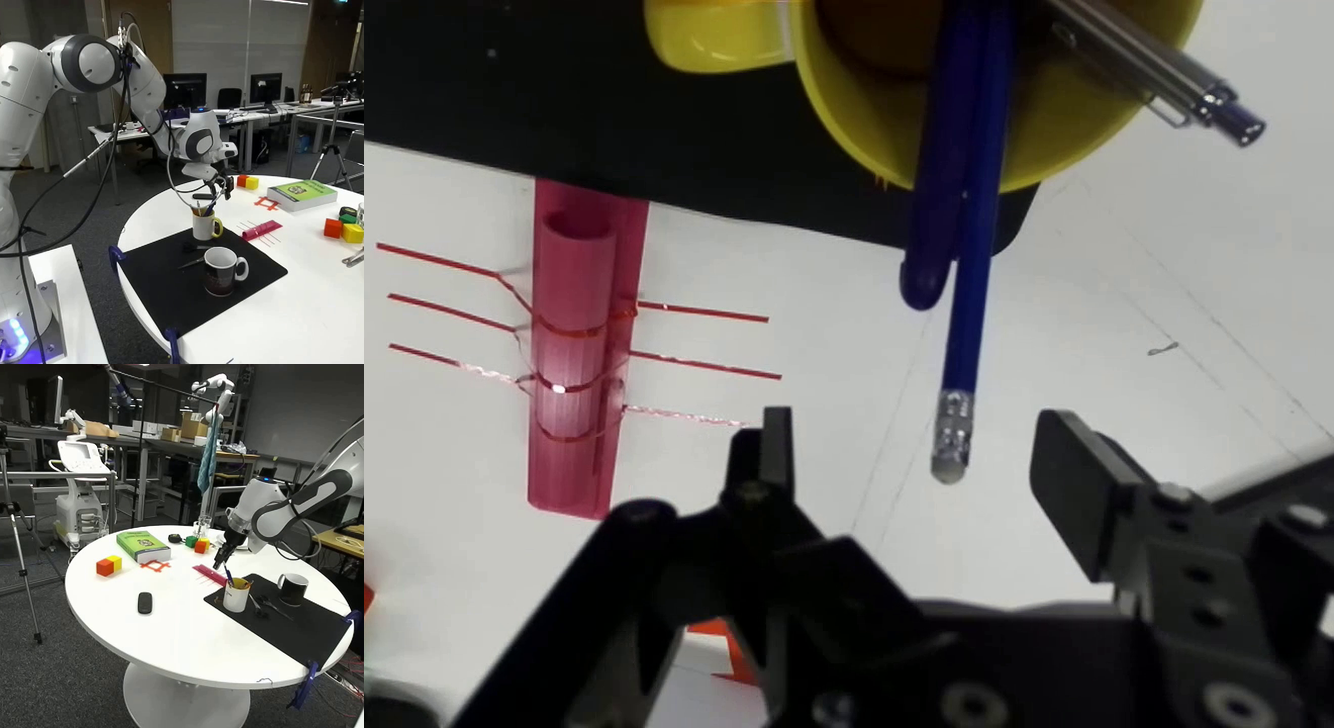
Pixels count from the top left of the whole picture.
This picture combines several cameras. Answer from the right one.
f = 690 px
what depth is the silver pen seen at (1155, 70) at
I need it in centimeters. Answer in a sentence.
The estimated depth of the silver pen seen at (1155, 70) from the camera is 14 centimeters.
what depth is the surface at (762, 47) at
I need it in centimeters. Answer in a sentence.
The estimated depth of the surface at (762, 47) from the camera is 15 centimeters.
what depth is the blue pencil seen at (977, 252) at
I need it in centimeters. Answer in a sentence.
The estimated depth of the blue pencil seen at (977, 252) from the camera is 15 centimeters.
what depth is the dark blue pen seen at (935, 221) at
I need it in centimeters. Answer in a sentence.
The estimated depth of the dark blue pen seen at (935, 221) from the camera is 14 centimeters.
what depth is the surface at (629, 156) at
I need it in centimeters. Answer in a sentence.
The estimated depth of the surface at (629, 156) from the camera is 25 centimeters.
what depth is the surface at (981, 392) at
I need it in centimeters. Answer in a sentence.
The estimated depth of the surface at (981, 392) from the camera is 33 centimeters.
